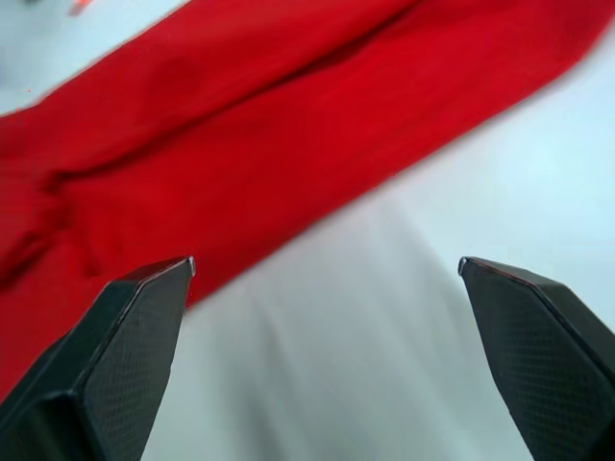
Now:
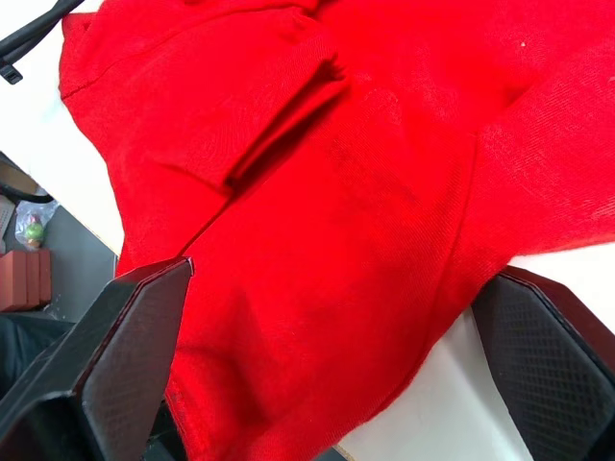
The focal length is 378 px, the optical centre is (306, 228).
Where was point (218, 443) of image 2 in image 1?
out of view
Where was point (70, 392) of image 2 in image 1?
on the gripper
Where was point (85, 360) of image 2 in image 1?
on the gripper
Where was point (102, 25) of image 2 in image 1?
out of view
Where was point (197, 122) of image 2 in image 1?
out of view
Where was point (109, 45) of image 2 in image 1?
out of view
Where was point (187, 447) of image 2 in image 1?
out of view
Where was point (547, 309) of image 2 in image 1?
on the gripper
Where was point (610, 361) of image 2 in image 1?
on the gripper
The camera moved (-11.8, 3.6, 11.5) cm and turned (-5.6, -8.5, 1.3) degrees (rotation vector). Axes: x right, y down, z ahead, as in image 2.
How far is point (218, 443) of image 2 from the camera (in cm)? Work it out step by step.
Same point in image 1: out of view, so can't triangulate
Depth by eye ≈ 10.8 cm
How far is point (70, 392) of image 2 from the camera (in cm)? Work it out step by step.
Same point in image 1: it moves with the camera, so can't triangulate
Depth by eye ≈ 5.5 cm
